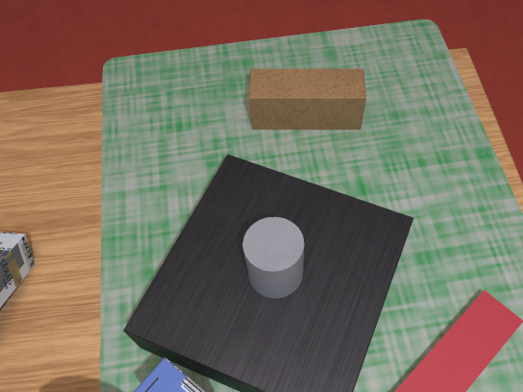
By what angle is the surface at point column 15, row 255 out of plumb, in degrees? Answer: Roughly 0 degrees.
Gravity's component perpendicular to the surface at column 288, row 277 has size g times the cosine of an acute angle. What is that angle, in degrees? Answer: Roughly 90 degrees.
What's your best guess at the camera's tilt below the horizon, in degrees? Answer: Roughly 57 degrees.
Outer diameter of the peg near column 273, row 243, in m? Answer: Roughly 0.032 metres.
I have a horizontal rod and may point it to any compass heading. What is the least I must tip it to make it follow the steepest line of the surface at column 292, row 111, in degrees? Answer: Roughly 90 degrees.
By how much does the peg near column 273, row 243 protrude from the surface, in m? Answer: Roughly 0.038 metres.
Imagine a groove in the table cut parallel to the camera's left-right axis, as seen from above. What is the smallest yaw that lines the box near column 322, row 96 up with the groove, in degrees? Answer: Roughly 2 degrees.
